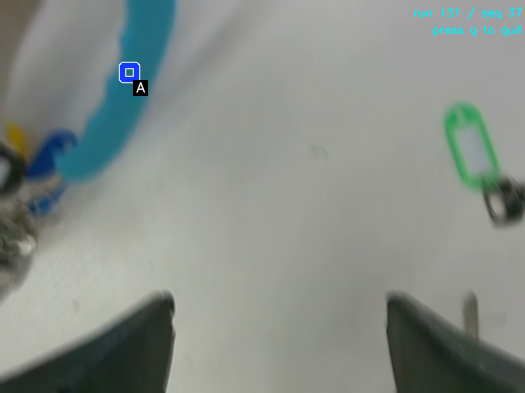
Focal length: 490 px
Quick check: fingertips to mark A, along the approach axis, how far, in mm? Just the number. 146
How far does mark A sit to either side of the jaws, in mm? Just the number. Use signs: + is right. -77
